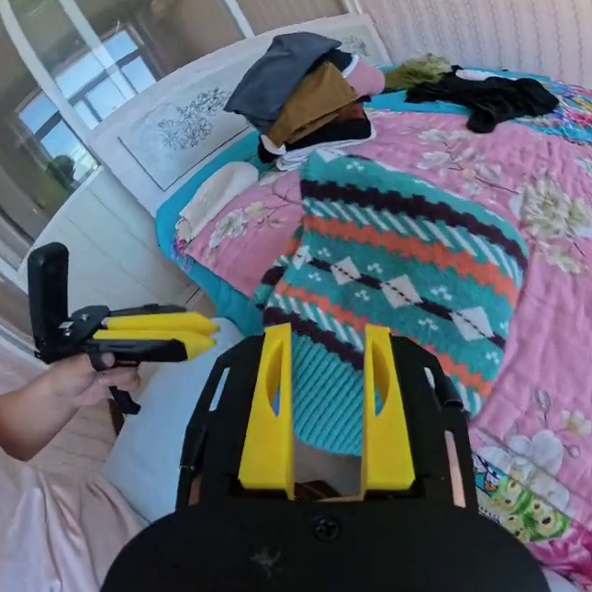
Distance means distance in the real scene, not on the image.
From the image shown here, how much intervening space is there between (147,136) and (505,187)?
50.67 inches

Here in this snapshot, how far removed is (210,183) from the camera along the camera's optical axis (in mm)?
839

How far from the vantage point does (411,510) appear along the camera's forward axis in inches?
1.52

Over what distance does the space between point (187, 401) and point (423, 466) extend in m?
0.376

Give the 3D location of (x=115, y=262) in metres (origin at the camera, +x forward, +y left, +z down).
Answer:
(1.202, 0.969, -0.197)

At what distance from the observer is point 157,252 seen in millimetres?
1326

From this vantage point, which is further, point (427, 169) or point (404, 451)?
point (427, 169)

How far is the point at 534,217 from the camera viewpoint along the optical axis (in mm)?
317

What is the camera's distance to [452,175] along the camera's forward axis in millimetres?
455

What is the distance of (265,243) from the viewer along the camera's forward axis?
54.9cm

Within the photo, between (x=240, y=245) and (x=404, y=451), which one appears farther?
(x=240, y=245)

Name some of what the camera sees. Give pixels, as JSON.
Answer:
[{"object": "black garment", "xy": [492, 97]}, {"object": "green striped sweater", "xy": [400, 262]}]

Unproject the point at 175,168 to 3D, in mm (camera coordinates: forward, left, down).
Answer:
(1058, 561, -591)

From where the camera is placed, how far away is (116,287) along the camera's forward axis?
1257 mm

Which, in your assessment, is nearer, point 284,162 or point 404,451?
point 404,451

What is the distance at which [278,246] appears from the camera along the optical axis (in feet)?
1.720

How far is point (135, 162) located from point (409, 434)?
1316 millimetres

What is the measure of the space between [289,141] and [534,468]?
0.780 meters
